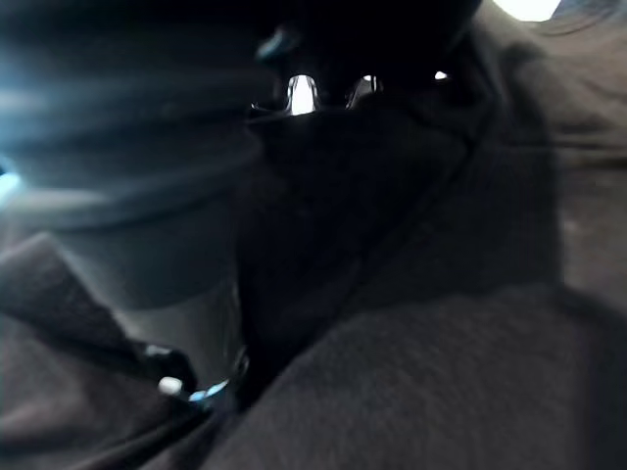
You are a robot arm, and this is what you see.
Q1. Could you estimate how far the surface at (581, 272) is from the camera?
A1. 12 cm

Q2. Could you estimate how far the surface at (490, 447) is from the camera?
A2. 8 cm

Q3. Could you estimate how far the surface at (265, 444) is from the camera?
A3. 8 cm

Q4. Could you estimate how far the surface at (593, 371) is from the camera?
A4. 8 cm

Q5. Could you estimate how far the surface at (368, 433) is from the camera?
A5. 8 cm

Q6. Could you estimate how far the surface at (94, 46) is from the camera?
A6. 5 cm

